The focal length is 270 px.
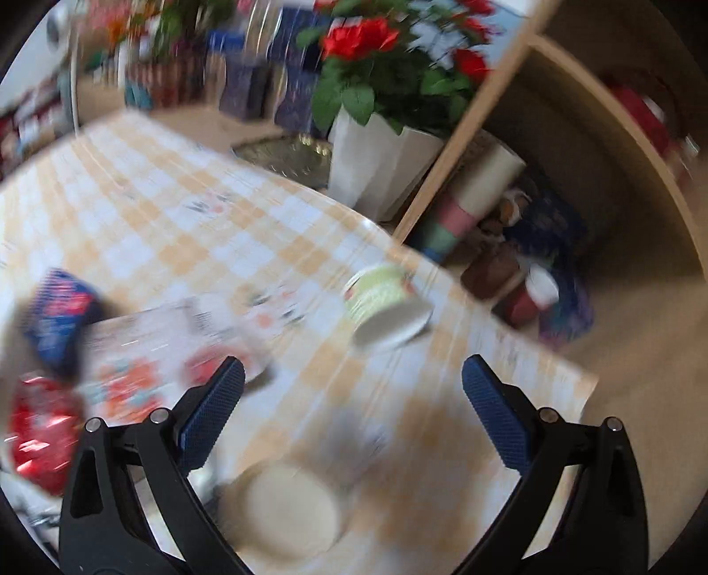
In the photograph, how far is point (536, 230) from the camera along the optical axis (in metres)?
0.506

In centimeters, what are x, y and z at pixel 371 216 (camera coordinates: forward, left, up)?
(42.4, -2.7, 10.7)

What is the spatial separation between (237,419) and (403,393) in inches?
6.46

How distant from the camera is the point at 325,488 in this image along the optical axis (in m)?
0.183

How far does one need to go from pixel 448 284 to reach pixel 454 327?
0.070 metres

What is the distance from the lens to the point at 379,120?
286mm

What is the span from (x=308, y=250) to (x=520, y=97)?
1.801 feet

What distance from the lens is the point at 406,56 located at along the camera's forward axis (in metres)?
0.219

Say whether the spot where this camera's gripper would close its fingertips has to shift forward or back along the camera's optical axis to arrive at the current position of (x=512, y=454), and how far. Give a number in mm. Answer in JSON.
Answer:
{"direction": "back", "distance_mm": 70}

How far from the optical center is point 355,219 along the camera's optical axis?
0.389m

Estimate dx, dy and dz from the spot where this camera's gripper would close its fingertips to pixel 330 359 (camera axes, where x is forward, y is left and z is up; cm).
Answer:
(13.2, 2.5, -3.8)

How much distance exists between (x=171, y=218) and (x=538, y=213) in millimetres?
667

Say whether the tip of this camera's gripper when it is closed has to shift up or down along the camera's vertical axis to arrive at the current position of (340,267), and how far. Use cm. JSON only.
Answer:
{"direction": "up", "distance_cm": 5.7}

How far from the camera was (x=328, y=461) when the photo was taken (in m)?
0.200

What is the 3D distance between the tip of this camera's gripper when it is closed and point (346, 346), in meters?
0.150

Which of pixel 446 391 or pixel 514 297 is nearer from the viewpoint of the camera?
pixel 446 391

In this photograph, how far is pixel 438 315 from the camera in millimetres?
343

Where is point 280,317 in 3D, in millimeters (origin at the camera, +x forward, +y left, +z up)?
(269, 75, -35)

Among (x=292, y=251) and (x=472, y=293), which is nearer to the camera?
(x=292, y=251)

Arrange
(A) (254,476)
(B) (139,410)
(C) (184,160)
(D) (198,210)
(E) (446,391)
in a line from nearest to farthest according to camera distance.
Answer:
(B) (139,410), (A) (254,476), (E) (446,391), (D) (198,210), (C) (184,160)

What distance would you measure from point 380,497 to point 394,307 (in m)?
0.180

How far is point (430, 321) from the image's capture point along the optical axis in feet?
1.091

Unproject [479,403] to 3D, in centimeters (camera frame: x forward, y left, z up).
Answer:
(8.9, -4.7, -4.5)

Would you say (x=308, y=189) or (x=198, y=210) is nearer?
(x=198, y=210)

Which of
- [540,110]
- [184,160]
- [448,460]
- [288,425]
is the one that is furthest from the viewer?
[540,110]

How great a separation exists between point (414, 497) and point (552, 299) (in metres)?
0.352

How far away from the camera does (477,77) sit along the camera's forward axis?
0.235 metres
